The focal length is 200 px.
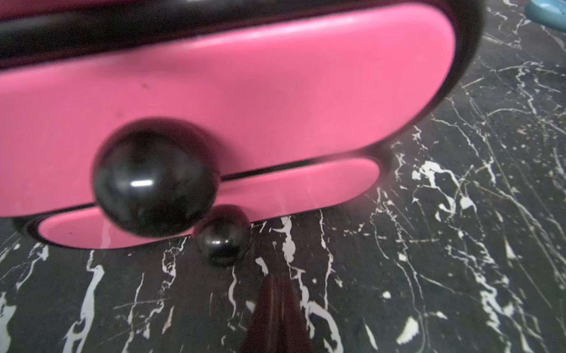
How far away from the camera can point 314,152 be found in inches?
3.10

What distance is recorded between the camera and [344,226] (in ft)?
0.457

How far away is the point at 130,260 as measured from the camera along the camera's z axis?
5.26 inches

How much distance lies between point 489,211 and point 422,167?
46mm

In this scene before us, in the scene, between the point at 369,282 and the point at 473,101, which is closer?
the point at 369,282

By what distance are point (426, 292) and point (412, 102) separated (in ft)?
0.352

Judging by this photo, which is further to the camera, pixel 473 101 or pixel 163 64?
pixel 473 101

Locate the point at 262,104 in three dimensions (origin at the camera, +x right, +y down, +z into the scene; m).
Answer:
(-0.006, -0.019, 0.058)

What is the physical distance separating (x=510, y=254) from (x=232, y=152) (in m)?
0.174

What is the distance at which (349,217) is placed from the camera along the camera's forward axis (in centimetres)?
14.2

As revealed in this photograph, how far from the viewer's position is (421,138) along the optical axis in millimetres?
172

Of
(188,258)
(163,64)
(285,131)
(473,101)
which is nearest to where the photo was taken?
(163,64)

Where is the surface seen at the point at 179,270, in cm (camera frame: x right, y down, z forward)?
(-6.6, 5.6, 13.0)

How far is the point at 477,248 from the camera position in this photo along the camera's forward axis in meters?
0.131

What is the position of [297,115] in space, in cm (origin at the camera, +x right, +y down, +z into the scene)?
(0.4, -1.8, 6.3)

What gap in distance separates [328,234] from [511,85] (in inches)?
8.97

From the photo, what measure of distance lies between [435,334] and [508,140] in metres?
0.156

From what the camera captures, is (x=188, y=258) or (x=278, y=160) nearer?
(x=278, y=160)

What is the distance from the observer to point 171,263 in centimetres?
13.2

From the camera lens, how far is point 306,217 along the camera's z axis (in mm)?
143

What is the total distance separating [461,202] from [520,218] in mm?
33

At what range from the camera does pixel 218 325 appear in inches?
4.56

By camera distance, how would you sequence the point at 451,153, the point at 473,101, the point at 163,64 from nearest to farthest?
the point at 163,64, the point at 451,153, the point at 473,101
